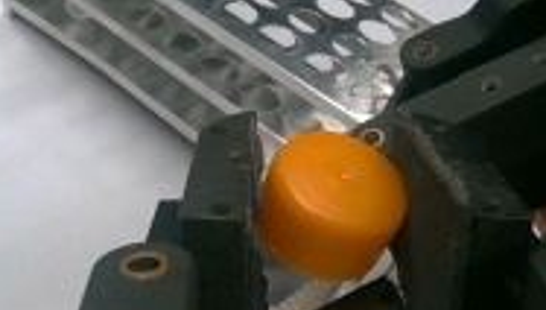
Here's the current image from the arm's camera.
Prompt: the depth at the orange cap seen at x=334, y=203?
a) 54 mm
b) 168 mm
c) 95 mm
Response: c)

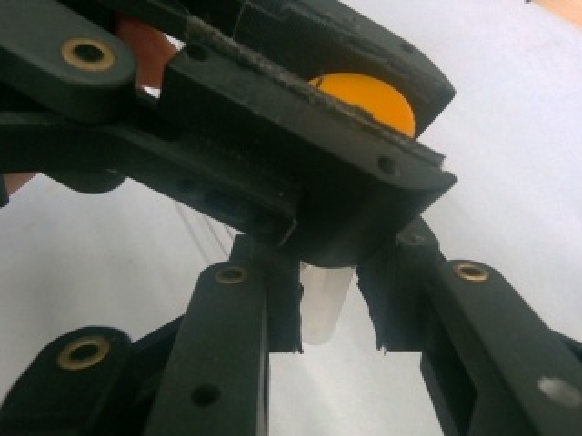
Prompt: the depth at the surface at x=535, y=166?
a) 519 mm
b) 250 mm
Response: b)

